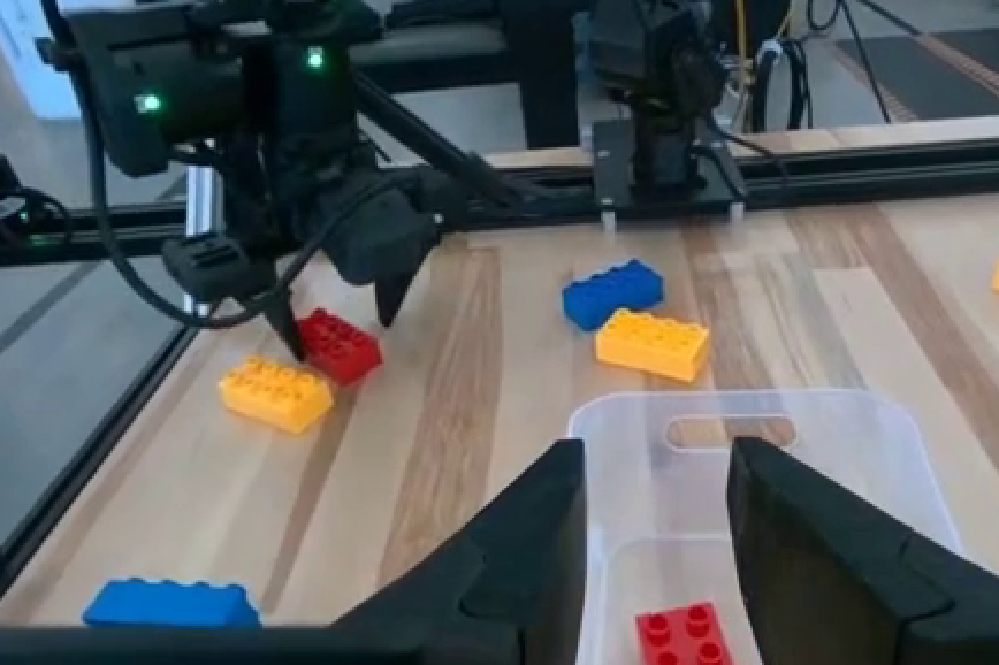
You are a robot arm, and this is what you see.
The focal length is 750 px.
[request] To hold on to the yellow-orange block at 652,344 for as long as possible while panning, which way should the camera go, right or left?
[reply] right
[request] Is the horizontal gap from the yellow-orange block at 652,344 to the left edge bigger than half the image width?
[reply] yes
